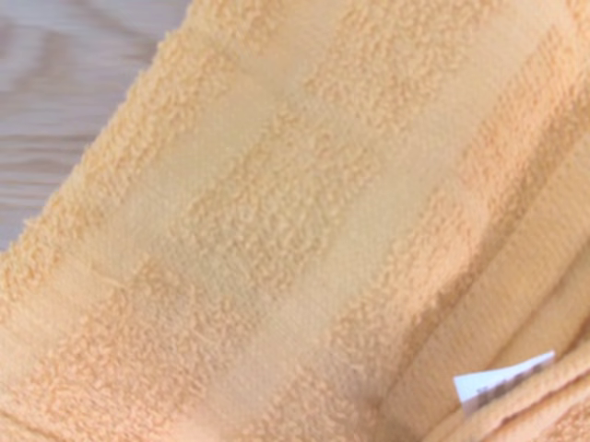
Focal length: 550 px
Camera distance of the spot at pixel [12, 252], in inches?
Roughly 5.5 inches.
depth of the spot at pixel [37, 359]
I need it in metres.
About 0.136 metres from the camera.
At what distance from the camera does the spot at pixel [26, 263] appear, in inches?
Looks like 5.4 inches.
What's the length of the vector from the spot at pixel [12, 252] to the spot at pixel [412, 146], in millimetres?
Approximately 103 millimetres.
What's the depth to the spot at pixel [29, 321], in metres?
Looks like 0.137 metres.
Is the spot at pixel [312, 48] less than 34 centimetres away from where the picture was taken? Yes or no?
yes
